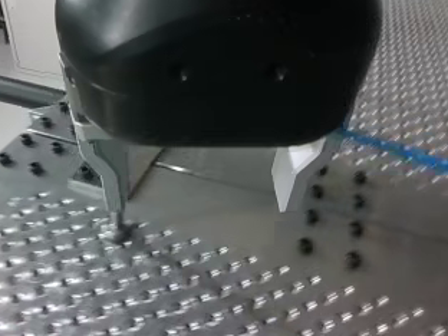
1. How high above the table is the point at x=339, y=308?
0.000 m.
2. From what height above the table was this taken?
0.223 m.
